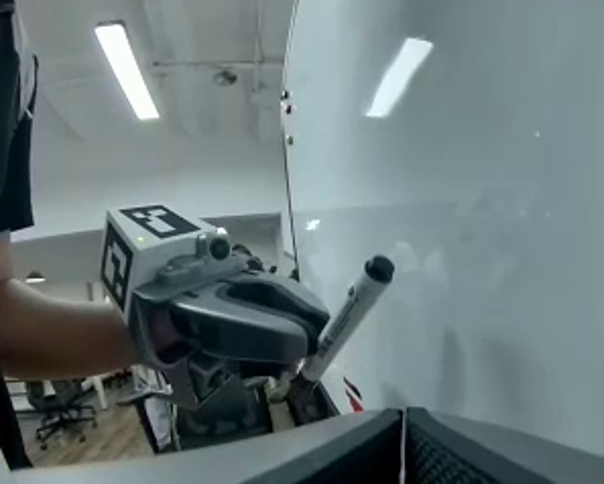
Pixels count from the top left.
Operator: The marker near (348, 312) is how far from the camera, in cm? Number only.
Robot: 16.6
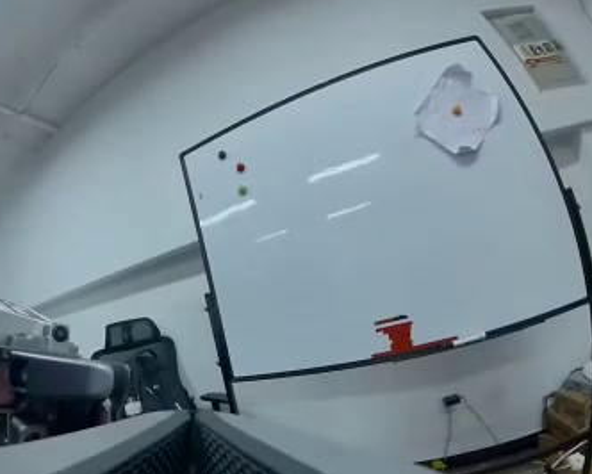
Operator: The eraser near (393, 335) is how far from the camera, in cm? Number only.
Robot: 78.8
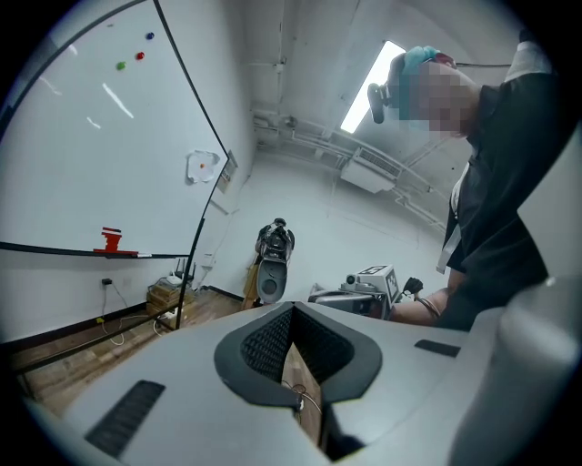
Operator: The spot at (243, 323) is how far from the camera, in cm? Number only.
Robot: 7.3
